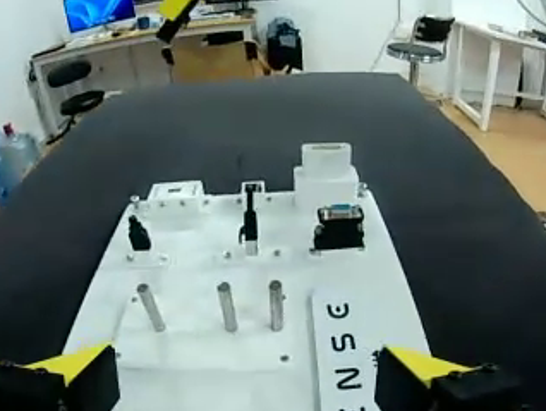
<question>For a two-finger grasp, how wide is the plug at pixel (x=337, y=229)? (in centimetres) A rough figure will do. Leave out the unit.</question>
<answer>4</answer>
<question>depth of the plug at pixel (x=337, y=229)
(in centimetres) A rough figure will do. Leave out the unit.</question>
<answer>27</answer>
